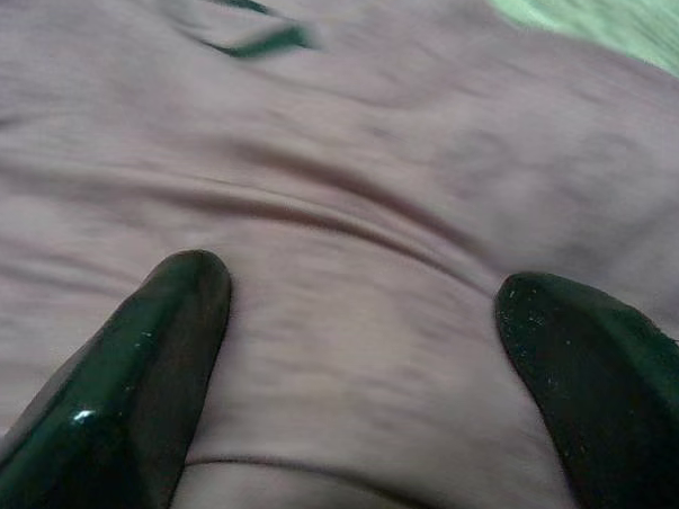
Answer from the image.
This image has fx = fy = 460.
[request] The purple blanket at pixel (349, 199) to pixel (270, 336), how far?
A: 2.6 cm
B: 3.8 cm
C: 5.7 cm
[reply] B
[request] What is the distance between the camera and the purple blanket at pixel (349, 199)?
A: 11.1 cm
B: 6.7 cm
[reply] A
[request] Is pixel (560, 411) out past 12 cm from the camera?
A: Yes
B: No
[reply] B
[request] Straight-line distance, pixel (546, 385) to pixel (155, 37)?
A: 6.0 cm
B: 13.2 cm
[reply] B
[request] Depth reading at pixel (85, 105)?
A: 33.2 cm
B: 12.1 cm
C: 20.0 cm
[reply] B
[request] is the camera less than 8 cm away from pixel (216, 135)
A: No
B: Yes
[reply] A
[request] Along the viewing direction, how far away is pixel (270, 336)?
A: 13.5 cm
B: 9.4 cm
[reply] B
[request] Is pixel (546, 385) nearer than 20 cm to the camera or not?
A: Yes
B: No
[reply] A
